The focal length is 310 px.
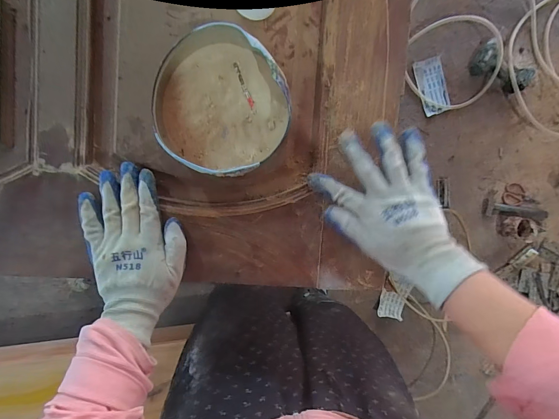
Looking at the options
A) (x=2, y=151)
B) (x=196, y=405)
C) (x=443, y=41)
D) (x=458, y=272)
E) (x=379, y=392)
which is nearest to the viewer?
(x=458, y=272)

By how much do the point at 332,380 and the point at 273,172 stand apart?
1.045 feet

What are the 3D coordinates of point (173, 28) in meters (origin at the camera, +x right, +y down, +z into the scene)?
(-0.127, -0.216, 0.373)

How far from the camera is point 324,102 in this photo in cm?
39.4

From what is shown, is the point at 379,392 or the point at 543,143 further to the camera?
the point at 543,143

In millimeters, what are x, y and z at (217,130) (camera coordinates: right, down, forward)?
(-76, -96, 379)

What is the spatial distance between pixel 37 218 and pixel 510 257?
1.52 meters

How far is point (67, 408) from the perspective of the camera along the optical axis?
0.874 ft

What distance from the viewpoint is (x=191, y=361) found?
20.12 inches

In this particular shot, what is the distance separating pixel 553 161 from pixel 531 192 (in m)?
0.16

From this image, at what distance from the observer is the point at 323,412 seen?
39.0 cm

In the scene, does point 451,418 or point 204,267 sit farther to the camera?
point 451,418

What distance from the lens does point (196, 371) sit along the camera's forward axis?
0.48 metres

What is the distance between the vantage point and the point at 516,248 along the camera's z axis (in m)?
1.26

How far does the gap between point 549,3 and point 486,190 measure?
0.74 metres

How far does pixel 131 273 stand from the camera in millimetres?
350

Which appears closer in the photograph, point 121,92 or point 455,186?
point 121,92

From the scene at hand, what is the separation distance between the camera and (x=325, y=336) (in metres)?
0.61

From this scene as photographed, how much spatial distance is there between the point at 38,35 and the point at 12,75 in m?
0.06

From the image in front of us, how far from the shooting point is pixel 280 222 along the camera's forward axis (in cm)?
39.7

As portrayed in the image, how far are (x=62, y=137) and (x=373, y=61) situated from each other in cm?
38.3

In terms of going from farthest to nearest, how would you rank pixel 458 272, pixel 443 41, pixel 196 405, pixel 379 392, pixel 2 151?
pixel 443 41 → pixel 379 392 → pixel 196 405 → pixel 2 151 → pixel 458 272

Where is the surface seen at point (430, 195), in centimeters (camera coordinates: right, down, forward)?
(17.0, -1.6, 35.6)
